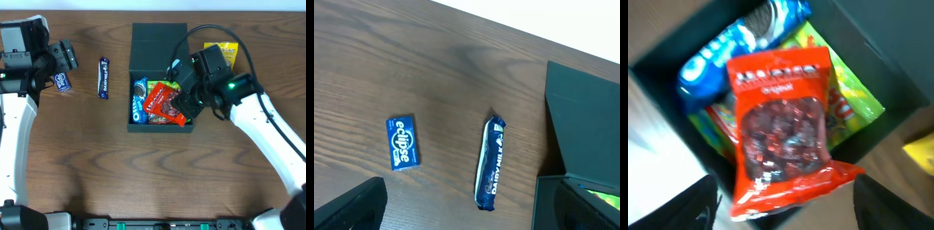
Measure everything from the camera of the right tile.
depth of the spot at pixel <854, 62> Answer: Looks like 8.8 inches.
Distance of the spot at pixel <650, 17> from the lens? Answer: Close to 10.3 inches.
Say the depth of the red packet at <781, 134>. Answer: I'd say 6.1 inches.
